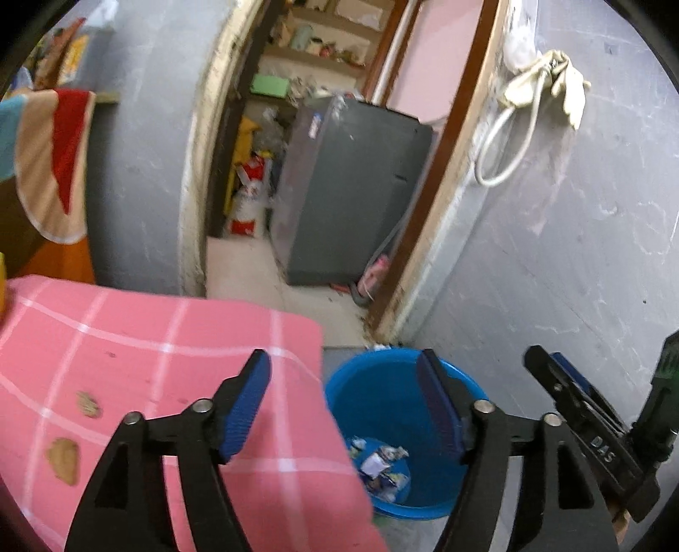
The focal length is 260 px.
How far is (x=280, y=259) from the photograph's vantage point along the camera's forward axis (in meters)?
1.21

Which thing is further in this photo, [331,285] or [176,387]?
[331,285]

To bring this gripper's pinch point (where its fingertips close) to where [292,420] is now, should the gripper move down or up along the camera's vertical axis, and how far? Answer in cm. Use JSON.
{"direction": "down", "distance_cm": 6.2}

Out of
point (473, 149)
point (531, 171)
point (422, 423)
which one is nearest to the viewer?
point (422, 423)

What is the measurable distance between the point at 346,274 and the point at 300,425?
1.10 meters

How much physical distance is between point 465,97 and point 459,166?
0.844ft

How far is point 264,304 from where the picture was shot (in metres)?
1.04

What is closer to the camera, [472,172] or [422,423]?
[422,423]

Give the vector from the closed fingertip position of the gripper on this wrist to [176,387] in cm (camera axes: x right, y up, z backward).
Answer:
(-13.2, -4.7, -3.7)

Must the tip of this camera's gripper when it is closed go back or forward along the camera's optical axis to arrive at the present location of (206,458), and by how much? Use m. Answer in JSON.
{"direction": "back", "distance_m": 0.079}

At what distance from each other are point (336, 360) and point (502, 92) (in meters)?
1.00

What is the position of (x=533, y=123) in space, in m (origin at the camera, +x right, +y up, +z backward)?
(0.525, 0.443, -0.456)

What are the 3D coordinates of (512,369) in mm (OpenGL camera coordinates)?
(484, -234, -595)

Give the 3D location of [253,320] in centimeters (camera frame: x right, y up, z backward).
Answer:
(-8.7, -3.4, -25.1)

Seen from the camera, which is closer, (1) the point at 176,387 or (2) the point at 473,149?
(1) the point at 176,387

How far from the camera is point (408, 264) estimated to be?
877 millimetres

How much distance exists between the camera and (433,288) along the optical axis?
0.91 metres

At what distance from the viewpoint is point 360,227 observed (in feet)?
3.68

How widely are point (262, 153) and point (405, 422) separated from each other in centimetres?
147.0

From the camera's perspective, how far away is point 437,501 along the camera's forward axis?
0.27 meters

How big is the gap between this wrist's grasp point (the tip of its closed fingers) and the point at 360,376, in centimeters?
26.8

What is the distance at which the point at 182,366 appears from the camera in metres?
0.19

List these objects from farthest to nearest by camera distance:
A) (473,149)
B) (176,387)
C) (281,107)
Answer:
1. (281,107)
2. (473,149)
3. (176,387)

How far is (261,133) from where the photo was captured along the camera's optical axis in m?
1.27

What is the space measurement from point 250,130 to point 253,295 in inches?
35.92

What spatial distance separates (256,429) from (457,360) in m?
0.80

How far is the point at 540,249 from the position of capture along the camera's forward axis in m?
0.54
